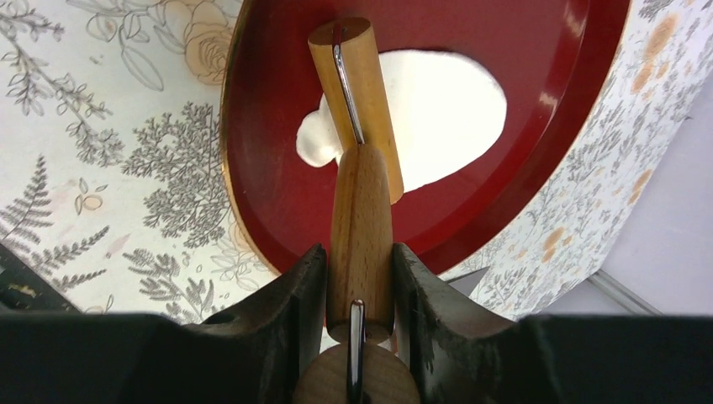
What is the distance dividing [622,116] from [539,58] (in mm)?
212

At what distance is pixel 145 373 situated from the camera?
31 millimetres

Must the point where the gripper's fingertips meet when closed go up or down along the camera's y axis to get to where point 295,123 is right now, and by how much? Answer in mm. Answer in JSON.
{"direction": "up", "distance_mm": 63}

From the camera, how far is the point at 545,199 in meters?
0.422

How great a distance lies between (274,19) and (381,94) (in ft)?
0.189

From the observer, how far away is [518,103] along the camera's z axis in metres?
0.288

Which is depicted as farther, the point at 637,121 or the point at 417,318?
the point at 637,121

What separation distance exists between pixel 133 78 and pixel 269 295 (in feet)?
0.390

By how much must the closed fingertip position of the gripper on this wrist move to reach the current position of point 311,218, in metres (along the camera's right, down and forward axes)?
(-0.031, -0.010, 0.093)

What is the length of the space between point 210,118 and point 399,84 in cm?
10.6

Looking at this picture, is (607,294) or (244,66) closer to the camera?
(244,66)

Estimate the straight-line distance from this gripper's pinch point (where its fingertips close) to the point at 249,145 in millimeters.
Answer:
85

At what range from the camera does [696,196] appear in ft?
1.797

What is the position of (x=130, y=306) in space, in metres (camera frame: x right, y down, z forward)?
(-0.135, 0.059, 0.212)

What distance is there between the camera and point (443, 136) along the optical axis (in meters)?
0.245

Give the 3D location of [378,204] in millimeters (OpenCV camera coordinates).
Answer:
(7, -1, 145)

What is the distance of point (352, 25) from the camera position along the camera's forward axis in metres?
0.162

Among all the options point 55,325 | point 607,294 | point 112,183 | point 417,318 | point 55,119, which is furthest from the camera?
point 607,294

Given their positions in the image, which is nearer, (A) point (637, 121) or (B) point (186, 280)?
(B) point (186, 280)

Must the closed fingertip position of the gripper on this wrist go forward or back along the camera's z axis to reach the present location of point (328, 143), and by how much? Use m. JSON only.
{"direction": "forward", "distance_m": 0.058}

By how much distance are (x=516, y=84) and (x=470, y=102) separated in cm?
6.5

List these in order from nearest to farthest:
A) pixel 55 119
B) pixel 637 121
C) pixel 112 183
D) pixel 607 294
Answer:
1. pixel 55 119
2. pixel 112 183
3. pixel 637 121
4. pixel 607 294

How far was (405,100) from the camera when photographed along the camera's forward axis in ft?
0.717

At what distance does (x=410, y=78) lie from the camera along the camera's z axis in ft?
0.694

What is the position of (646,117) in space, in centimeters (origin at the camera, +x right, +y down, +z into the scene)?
(35.1, -10.9, 44.1)

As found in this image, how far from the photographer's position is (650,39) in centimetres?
34.4

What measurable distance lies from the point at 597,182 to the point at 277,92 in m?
0.463
